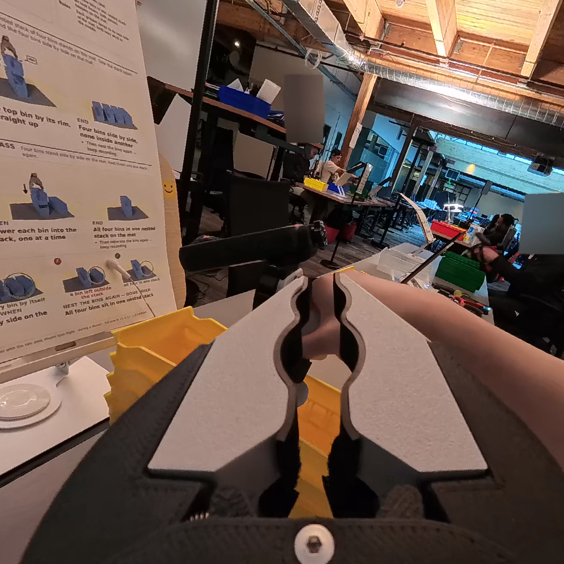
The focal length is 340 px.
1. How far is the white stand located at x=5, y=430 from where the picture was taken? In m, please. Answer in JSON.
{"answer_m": 0.424}
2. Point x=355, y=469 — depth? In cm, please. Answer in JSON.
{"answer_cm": 7.2}
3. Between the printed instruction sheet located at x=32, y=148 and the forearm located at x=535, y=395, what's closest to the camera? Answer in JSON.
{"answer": "forearm"}
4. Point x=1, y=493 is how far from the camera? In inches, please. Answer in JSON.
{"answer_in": 14.3}
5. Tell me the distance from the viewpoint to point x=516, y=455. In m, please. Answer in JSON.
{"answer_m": 0.058}
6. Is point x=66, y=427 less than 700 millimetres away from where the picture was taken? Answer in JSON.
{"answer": true}
